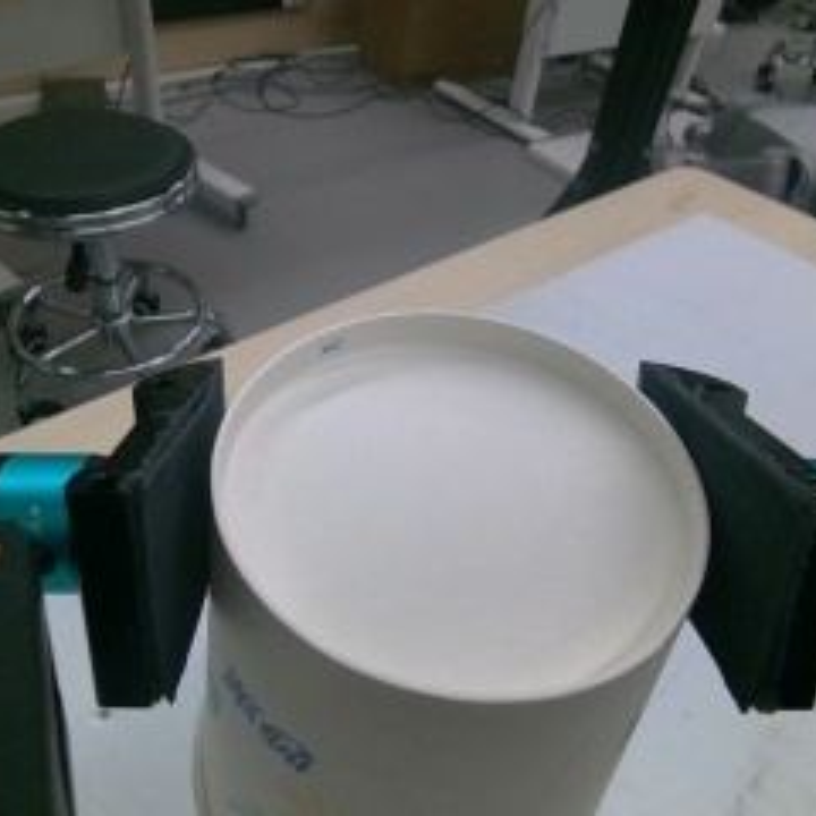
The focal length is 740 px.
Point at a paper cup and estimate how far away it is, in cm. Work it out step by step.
Location: (460, 498)
Opposite edges: (215, 564), (702, 564)
Apparent size = 702 - 215 = 487 px
Actual size ~ 5.1 cm
Depth = focal length * actual size / apparent size = 740 * 5.1 / 487 = 7.7 cm
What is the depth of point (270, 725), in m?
0.077
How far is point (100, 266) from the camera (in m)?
1.163
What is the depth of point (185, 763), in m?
0.237
